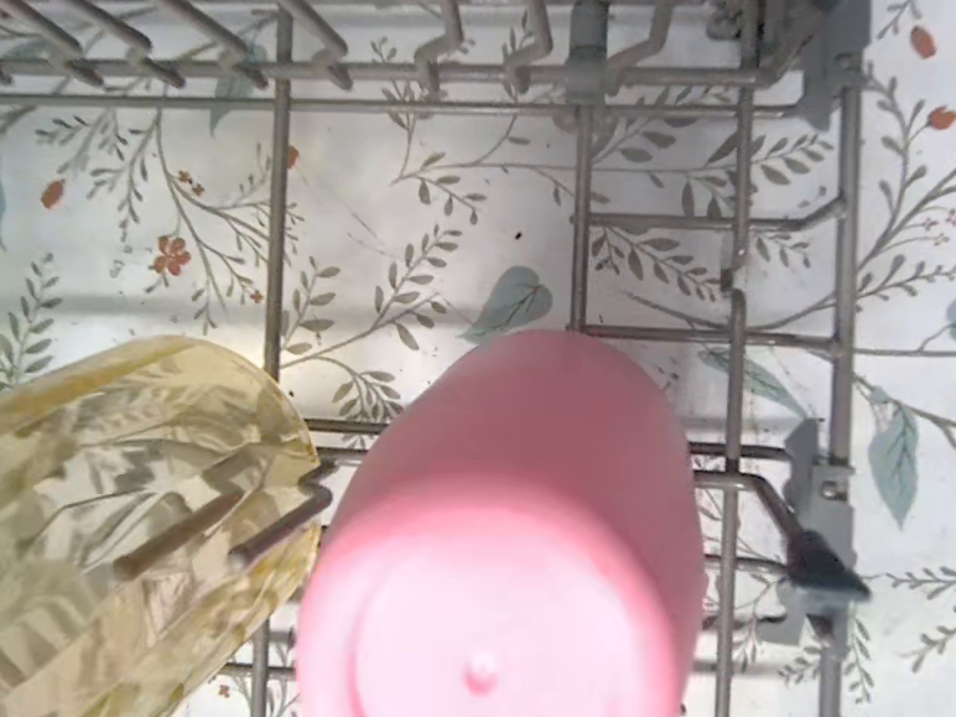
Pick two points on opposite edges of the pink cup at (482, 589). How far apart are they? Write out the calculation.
True span ≈ 5.7 cm
Opposite edges: (323, 550), (693, 643)
Span in pixels = sqrt((693 - 323)^2 + (643 - 550)^2) = 382 px
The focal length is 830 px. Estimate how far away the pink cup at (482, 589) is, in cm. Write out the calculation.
Distance = focal length * true span / span in pixels = 830 * 5.7 / 382 = 12.4 cm
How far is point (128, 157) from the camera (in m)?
0.286
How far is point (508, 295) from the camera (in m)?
0.274
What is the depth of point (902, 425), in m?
0.262
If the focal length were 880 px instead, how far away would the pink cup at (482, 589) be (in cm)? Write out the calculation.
Distance = focal length * true span / span in pixels = 880 * 5.7 / 382 = 13.1 cm
